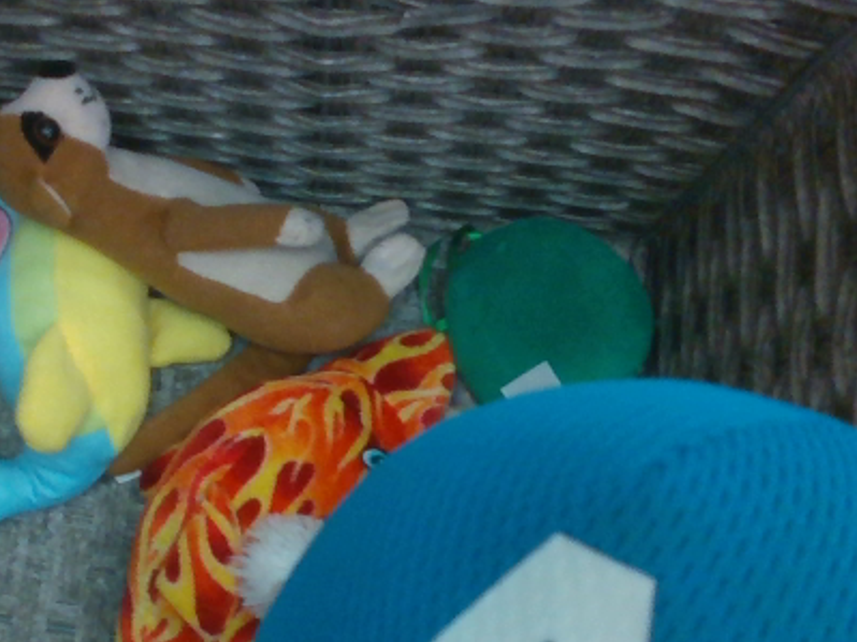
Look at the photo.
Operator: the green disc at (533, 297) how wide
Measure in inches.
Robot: approximately 3.9 inches
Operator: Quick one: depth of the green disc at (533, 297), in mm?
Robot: approximately 604 millimeters
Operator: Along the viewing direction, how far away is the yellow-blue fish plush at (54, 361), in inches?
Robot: approximately 22.5 inches
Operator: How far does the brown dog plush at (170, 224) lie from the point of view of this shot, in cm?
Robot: approximately 54.5 centimeters
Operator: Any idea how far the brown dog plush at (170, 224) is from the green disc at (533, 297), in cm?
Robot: approximately 17.5 centimeters
